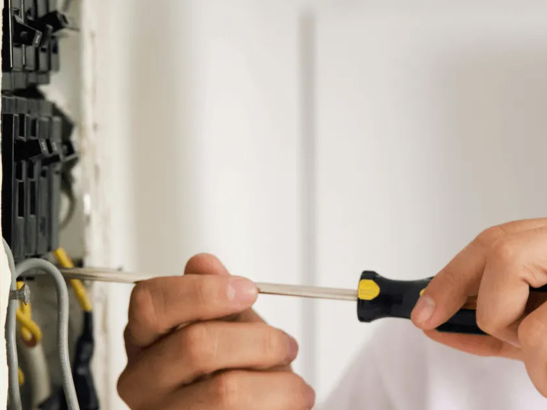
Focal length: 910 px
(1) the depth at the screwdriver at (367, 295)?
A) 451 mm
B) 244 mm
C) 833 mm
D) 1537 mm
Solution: A) 451 mm
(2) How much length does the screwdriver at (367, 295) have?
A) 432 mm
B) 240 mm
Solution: B) 240 mm
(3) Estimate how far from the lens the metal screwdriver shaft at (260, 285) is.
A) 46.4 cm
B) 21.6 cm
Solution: A) 46.4 cm
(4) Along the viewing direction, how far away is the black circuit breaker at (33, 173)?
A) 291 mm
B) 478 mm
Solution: B) 478 mm
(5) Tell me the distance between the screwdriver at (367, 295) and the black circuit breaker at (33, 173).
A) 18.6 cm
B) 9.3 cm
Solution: A) 18.6 cm
